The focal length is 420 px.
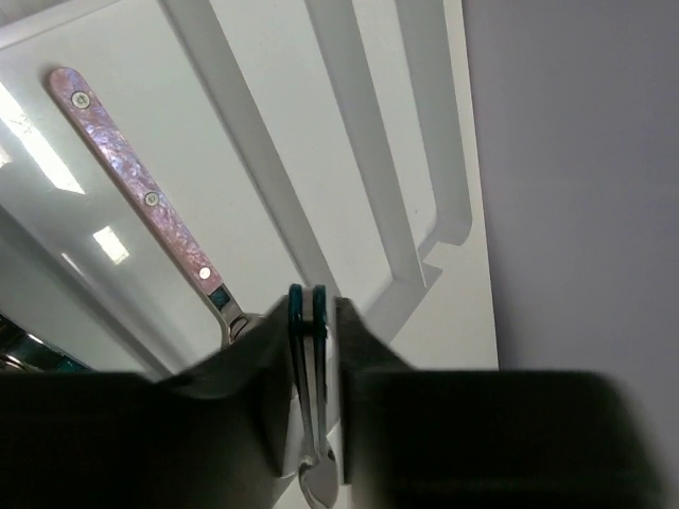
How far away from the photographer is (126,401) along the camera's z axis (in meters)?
0.03

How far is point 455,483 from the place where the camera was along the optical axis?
2.9cm

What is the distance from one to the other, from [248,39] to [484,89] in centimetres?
26.7

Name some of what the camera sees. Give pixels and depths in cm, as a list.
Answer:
- pink-handled utensil (138,181): 18.5 cm
- teal-handled spoon (305,318): 12.5 cm

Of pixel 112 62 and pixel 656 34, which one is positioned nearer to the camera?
pixel 112 62

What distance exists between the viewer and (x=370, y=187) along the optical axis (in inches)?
11.92

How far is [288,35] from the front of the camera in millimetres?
222

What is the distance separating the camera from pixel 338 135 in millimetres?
269

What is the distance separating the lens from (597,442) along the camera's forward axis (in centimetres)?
3.0

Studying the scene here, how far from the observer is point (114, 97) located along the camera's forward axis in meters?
0.17

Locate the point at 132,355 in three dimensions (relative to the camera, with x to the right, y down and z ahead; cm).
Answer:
(-9.8, 4.8, 20.4)

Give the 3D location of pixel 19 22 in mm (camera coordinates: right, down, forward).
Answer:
(-107, -81, 142)

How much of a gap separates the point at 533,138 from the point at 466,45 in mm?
108

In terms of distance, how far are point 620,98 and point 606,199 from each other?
10.0cm

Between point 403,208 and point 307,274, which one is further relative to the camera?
point 403,208

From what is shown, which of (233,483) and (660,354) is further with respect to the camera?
(660,354)

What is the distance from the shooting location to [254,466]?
2.66 inches
